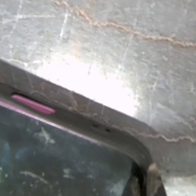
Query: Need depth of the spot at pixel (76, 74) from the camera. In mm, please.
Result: 103 millimetres.
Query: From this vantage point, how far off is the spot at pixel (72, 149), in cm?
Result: 11 centimetres.
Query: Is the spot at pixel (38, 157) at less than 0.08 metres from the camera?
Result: No.
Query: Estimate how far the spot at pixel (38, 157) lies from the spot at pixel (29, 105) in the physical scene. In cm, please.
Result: 2 centimetres.
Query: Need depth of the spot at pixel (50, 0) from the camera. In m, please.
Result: 0.09 metres.
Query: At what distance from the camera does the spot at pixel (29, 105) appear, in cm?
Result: 11 centimetres.
